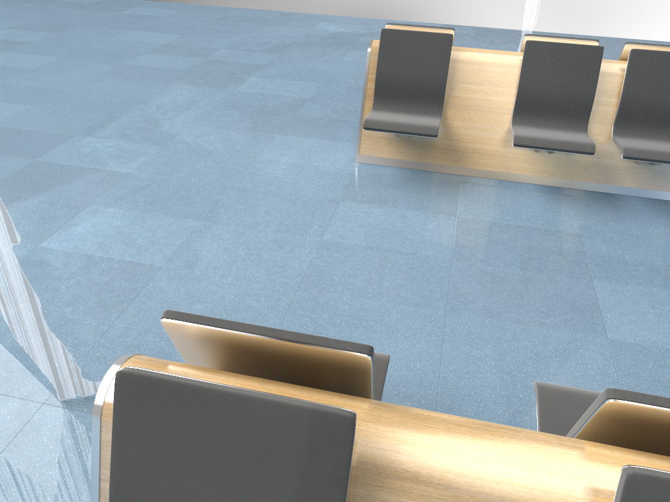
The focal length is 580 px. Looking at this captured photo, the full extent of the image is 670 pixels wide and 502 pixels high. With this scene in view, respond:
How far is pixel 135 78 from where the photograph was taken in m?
5.83

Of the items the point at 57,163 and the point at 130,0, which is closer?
the point at 57,163

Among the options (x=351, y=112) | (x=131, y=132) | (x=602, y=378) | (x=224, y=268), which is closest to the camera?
(x=602, y=378)

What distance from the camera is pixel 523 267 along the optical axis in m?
3.15

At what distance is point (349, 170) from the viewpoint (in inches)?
163

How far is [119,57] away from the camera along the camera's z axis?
6492 mm

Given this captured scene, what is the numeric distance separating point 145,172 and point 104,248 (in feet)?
3.23

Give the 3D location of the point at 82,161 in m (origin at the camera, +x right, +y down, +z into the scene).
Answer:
(-1.79, -0.63, 4.11)

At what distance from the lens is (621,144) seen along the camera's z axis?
3.62 meters

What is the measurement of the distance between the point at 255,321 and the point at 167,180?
1.63 metres

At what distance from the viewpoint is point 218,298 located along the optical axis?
2.83m

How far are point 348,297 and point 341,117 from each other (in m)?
2.59

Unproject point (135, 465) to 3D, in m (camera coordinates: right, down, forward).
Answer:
(-0.41, 0.44, 1.18)

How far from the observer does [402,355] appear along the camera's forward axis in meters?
2.53

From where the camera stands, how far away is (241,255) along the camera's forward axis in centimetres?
315

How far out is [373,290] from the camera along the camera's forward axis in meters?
2.92

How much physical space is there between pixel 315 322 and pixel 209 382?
1557 mm

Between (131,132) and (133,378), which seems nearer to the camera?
(133,378)

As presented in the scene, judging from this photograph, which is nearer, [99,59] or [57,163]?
[57,163]

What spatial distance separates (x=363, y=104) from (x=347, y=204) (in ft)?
2.95

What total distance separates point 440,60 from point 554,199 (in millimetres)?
1214

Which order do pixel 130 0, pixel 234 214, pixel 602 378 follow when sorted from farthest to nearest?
1. pixel 130 0
2. pixel 234 214
3. pixel 602 378

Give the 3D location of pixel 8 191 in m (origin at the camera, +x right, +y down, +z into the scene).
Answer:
(-2.08, -0.38, 3.70)
